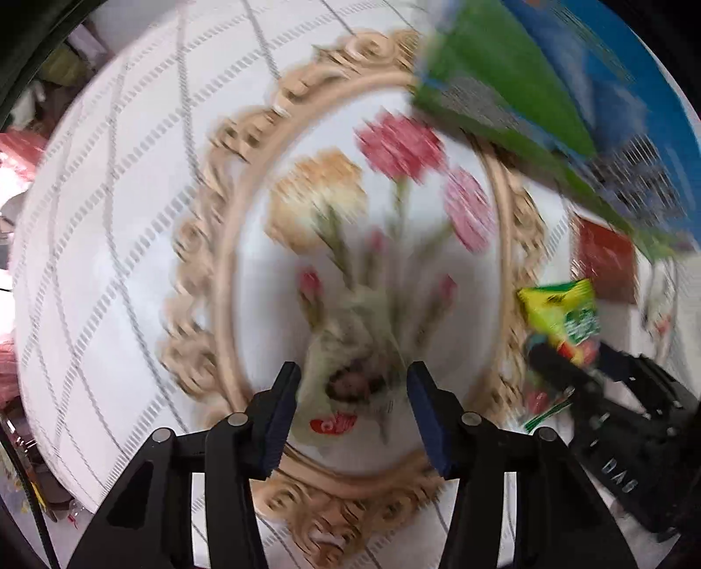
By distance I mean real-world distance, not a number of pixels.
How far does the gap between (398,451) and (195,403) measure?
113mm

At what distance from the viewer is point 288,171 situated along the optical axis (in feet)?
0.429

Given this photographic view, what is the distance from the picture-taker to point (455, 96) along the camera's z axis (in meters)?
0.115

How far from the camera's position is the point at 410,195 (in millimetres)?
140

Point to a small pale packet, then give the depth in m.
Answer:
(350, 350), 0.128 m

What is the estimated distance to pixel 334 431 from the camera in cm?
12.8

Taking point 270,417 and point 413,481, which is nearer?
point 270,417

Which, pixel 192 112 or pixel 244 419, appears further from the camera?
pixel 192 112

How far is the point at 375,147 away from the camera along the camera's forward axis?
139mm

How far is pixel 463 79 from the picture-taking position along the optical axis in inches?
3.91

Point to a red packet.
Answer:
(605, 258)

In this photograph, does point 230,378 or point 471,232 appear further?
point 471,232

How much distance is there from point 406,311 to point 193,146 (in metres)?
0.160

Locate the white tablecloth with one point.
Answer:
[109, 219]

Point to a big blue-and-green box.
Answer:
[569, 86]

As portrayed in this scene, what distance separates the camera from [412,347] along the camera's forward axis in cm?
13.5

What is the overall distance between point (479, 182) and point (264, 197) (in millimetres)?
130

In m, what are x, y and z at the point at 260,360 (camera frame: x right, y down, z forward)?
(-0.044, 0.030, 0.122)

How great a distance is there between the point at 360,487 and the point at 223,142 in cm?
21.9

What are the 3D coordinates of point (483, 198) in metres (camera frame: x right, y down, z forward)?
(0.082, -0.062, 0.147)

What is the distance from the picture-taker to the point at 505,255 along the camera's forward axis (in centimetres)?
14.7
